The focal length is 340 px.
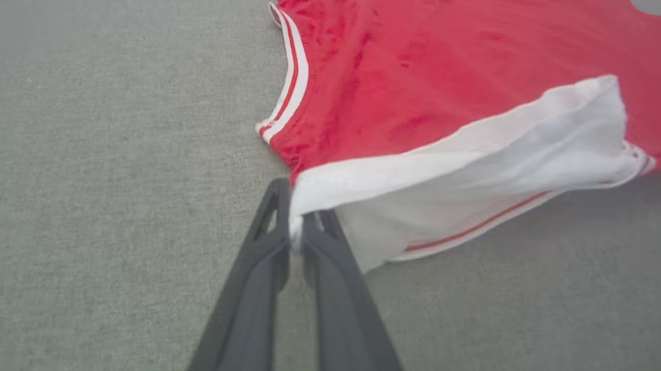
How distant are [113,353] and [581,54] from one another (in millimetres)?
412

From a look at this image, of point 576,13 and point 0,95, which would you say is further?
point 576,13

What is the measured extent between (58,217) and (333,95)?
0.583ft

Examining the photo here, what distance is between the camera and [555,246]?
20.4cm

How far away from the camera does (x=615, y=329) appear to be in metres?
0.185

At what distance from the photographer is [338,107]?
22.4 cm

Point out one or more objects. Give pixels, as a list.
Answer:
- white sleeve (475, 154)

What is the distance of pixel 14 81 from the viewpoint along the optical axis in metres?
0.230

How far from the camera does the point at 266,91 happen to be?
0.791 ft

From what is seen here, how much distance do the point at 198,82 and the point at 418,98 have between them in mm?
159

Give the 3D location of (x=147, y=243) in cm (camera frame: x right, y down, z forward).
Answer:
(-9.6, 3.1, 17.4)

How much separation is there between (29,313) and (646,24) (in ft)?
1.906

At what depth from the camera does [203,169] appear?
0.655 ft

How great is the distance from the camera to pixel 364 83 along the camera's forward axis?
0.245 metres

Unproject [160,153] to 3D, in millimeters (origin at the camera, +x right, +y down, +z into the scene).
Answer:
(-105, -20, 202)

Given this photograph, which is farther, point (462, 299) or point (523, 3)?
point (523, 3)

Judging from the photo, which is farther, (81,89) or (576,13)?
(576,13)

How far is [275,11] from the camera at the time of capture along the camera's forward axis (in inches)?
11.33
